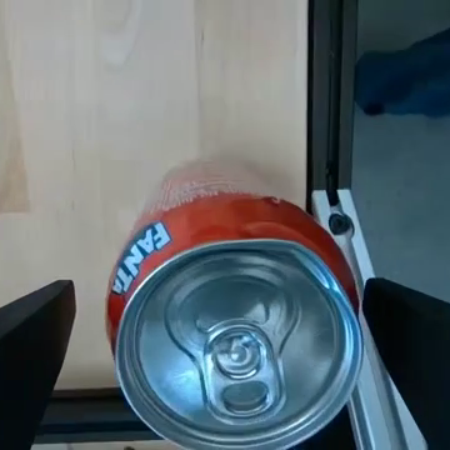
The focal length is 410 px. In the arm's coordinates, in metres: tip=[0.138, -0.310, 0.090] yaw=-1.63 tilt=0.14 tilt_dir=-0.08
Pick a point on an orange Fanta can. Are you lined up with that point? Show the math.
Orange Fanta can: at (235, 338)
Where the gripper would land: (223, 298)
Gap right in the picture ≈ 0.000 m
Gap up in the picture ≈ -0.001 m
Picture right, in the arm's axes = (cos(yaw), sin(yaw)) = (cos(-1.63), sin(-1.63)) = (-0.059, -0.998)
Picture up, in the arm's axes = (-sin(yaw), cos(yaw)) = (0.998, -0.059)
Move = gap right · picture right + gap up · picture up = 0.000 · (-0.059, -0.998) + (-0.001) · (0.998, -0.059) = (-0.001, 0.000) m
Goal = tip + move = (0.138, -0.310) + (-0.001, 0.000) = (0.137, -0.310) m
Length of the move = √((-0.001)² + 0.000²) = 0.001 m
Lined up (within 0.02 m)? 0.001 < 0.02, so yes
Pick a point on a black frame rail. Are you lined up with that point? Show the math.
Black frame rail: at (329, 113)
Where the gripper would land: (223, 298)
Gap right in the picture ≈ 0.059 m
Gap up in the picture ≈ 0.056 m
Picture right, in the arm's axes = (cos(yaw), sin(yaw)) = (cos(-1.63), sin(-1.63)) = (-0.059, -0.998)
Picture up, in the arm's axes = (-sin(yaw), cos(yaw)) = (0.998, -0.059)
Move = gap right · picture right + gap up · picture up = 0.059 · (-0.059, -0.998) + 0.056 · (0.998, -0.059) = (0.052, -0.062) m
Goal = tip + move = (0.138, -0.310) + (0.052, -0.062) = (0.190, -0.372) m
Length of the move = √(0.052² + (-0.062)²) = 0.081 m
Lined up (within 0.02 m)? 0.081 ≥ 0.02, so no
